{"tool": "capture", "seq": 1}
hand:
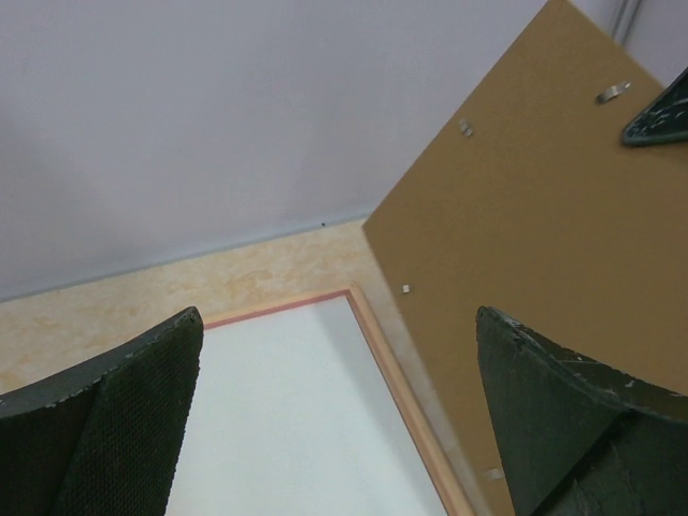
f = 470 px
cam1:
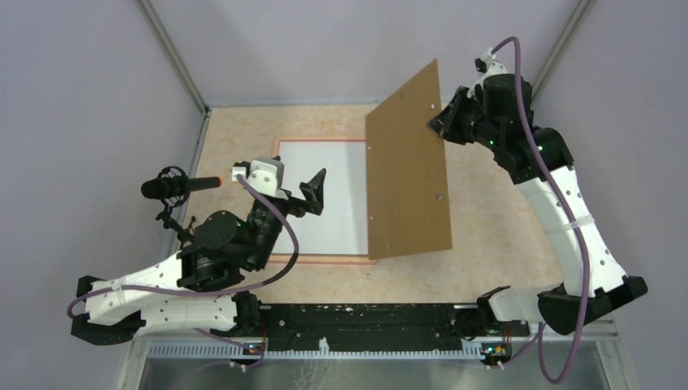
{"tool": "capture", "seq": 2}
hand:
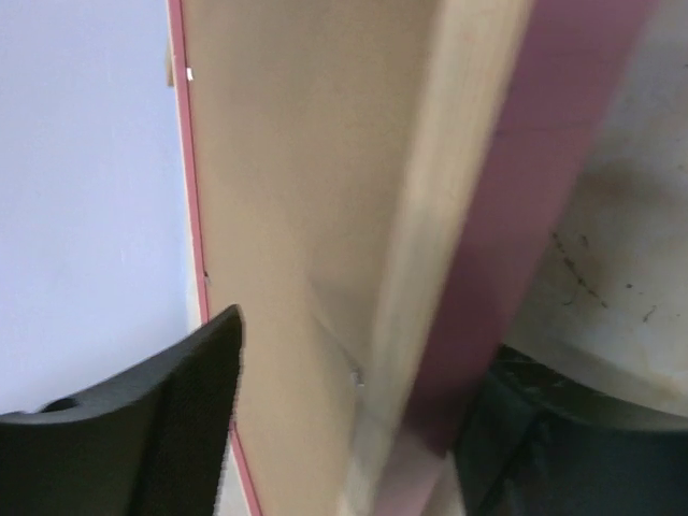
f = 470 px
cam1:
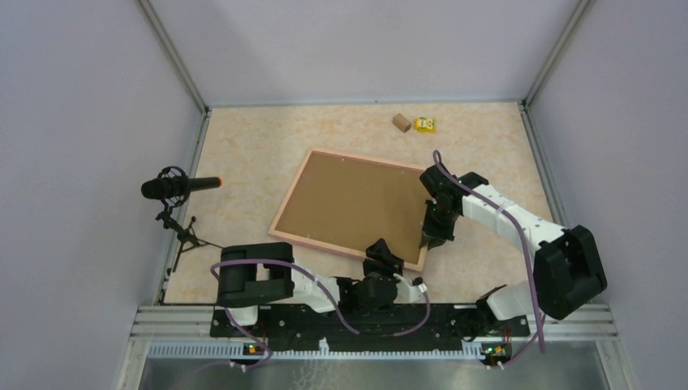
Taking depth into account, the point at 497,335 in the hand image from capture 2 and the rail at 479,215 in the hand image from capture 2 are 3.0 cm apart.
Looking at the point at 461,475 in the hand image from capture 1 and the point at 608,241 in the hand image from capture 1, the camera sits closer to the point at 608,241 in the hand image from capture 1.
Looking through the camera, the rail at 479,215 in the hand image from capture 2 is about 7.8 cm away.
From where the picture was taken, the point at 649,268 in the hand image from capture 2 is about 11.2 cm away.
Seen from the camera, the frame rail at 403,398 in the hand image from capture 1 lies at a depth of 58.2 cm.
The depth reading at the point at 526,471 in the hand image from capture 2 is 7.6 cm.
